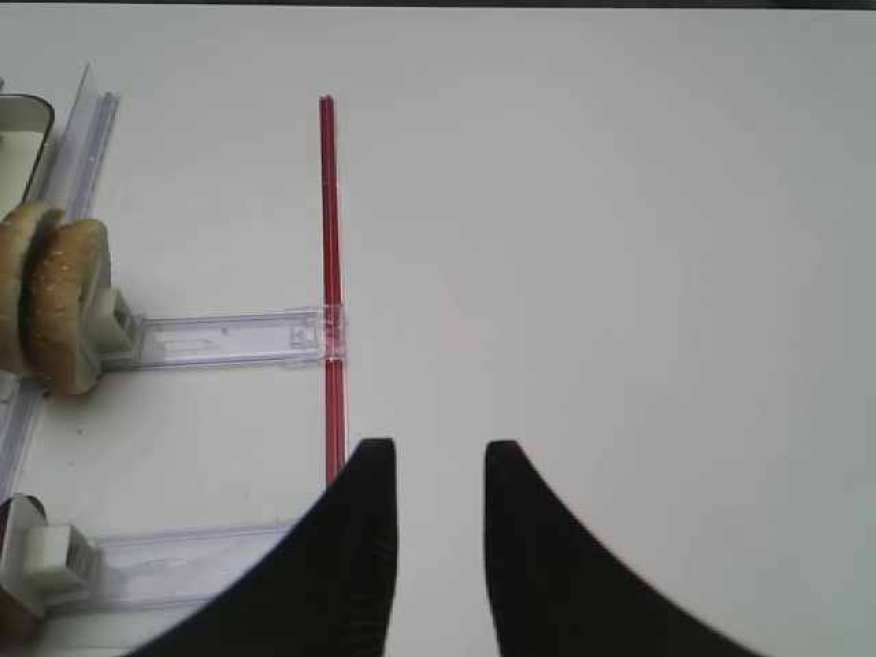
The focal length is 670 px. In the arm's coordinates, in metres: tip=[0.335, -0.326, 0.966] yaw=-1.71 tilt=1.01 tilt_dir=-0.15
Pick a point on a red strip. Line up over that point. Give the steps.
Red strip: at (330, 247)
Where the gripper would land: below the picture
Offset right in the picture ≈ -0.068 m
Offset up in the picture ≈ 0.253 m
Picture right, in the arm's axes = (cos(yaw), sin(yaw)) = (cos(-1.71), sin(-1.71)) = (-0.139, -0.990)
Picture up, in the arm's axes = (-sin(yaw), cos(yaw)) = (0.990, -0.139)
Move = offset right × picture right + offset up × picture up = -0.068 × (-0.139, -0.990) + 0.253 × (0.990, -0.139) = (0.260, 0.032) m
Target = tip + move = (0.335, -0.326) + (0.260, 0.032) = (0.595, -0.294) m
Distance to move = √(0.260² + 0.032²) = 0.262 m
Lined up to begin with (within 0.02 m)? 0.262 ≥ 0.02, so no
